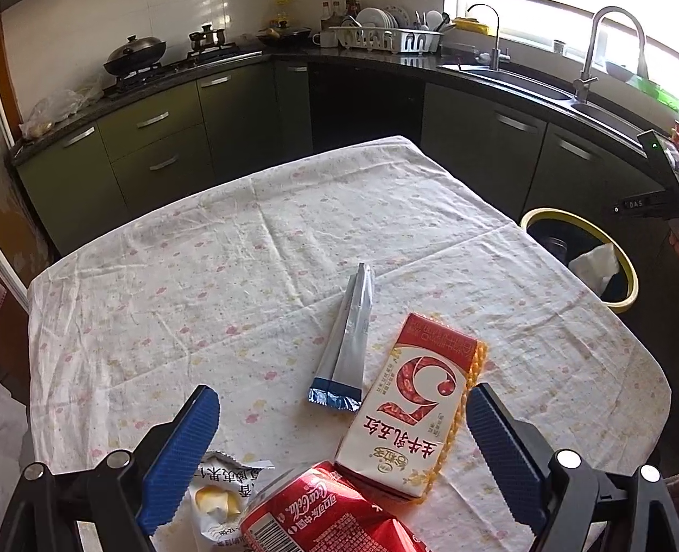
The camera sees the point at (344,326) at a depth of 25cm.
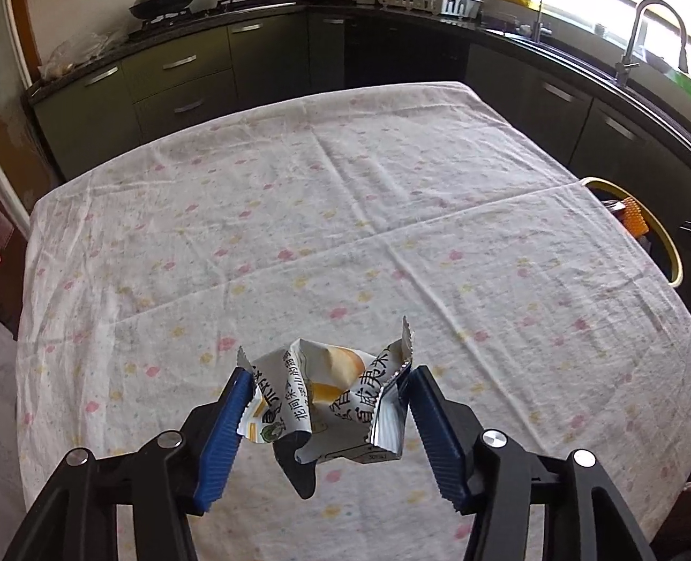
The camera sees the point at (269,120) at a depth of 33cm.
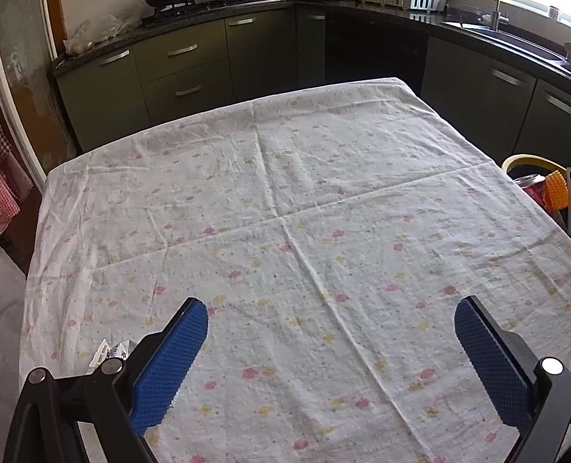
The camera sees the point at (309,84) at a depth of 153cm.
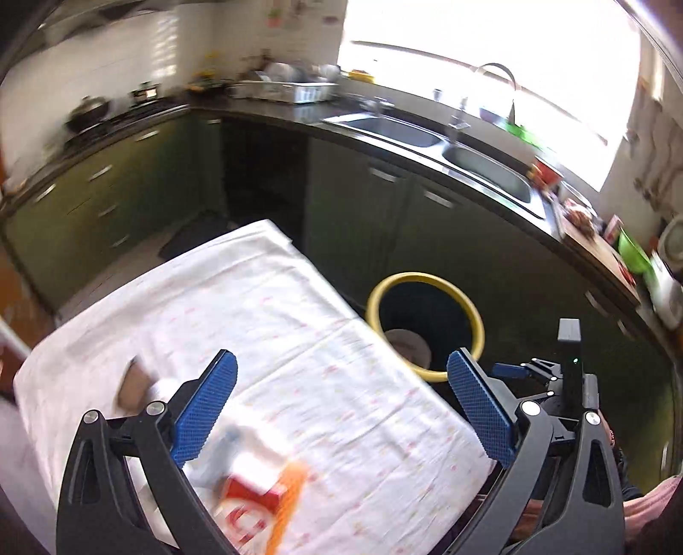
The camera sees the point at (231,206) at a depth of 140cm.
